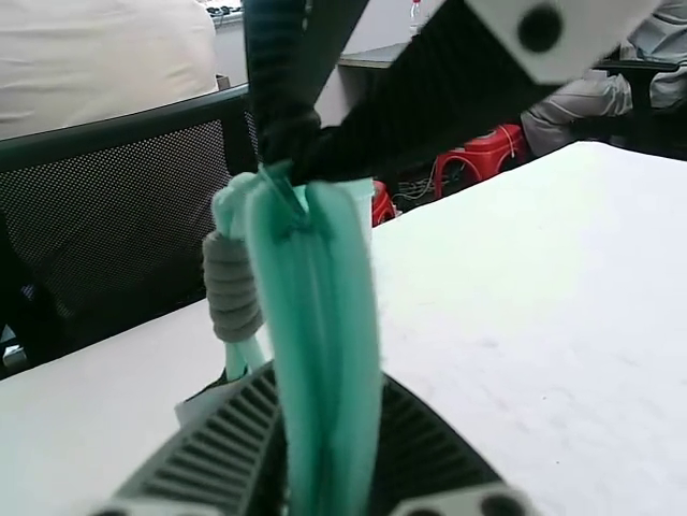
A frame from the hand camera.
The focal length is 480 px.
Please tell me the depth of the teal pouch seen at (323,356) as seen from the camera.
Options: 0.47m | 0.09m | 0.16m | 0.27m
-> 0.09m
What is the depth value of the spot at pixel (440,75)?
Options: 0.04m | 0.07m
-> 0.07m
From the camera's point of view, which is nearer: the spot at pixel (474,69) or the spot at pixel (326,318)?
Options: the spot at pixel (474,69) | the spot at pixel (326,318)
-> the spot at pixel (474,69)
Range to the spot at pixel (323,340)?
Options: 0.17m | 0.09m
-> 0.09m
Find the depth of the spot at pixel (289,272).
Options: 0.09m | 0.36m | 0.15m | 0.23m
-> 0.09m
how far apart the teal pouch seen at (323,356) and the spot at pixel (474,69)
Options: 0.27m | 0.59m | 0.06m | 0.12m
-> 0.06m
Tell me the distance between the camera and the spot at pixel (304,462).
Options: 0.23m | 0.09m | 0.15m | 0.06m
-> 0.09m
